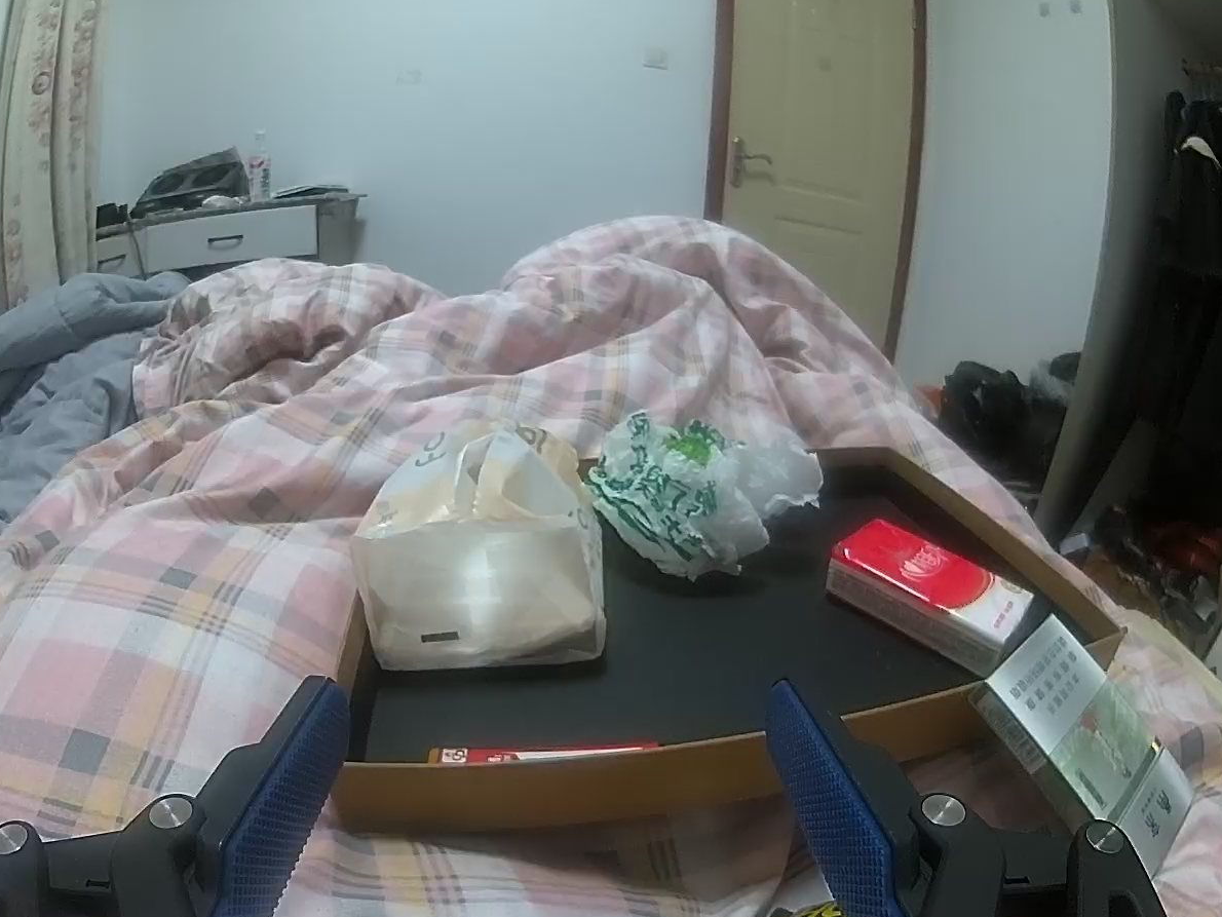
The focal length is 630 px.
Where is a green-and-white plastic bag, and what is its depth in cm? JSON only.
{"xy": [691, 498], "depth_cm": 26.9}
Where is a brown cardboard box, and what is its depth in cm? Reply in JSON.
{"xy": [520, 795], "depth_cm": 15.5}
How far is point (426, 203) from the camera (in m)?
1.778
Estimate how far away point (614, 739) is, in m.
0.197
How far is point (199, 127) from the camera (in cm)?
153.1
